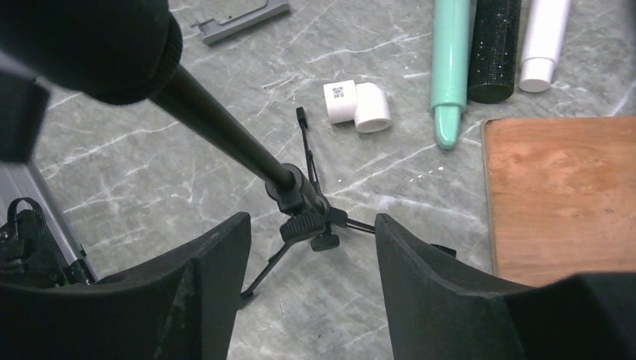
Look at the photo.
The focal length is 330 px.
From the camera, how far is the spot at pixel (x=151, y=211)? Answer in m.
0.332 m

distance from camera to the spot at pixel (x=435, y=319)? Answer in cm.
6.9 cm

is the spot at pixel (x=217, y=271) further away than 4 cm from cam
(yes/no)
yes

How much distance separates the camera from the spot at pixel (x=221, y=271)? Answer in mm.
109 mm

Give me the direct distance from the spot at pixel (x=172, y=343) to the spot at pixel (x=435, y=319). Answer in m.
0.060 m

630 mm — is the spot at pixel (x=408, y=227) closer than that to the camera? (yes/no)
yes

